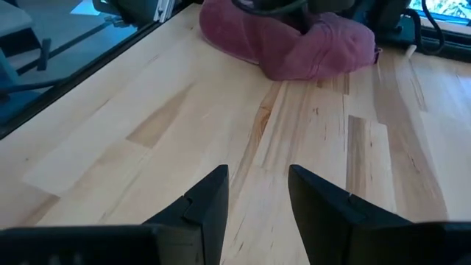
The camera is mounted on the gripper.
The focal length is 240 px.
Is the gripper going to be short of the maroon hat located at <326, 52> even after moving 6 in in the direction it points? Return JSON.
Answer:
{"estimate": true}
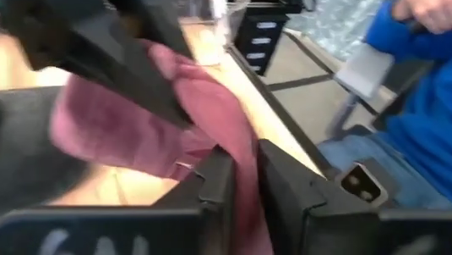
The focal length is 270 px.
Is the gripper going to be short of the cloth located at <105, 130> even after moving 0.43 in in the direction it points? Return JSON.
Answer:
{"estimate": true}
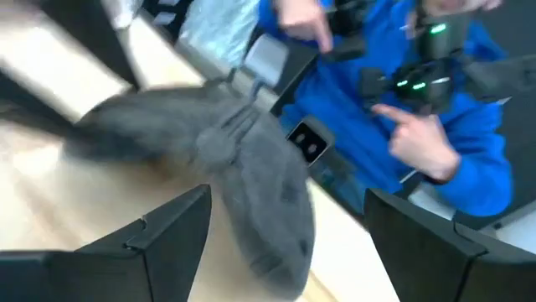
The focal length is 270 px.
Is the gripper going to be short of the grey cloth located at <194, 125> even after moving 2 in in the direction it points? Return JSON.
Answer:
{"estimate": false}
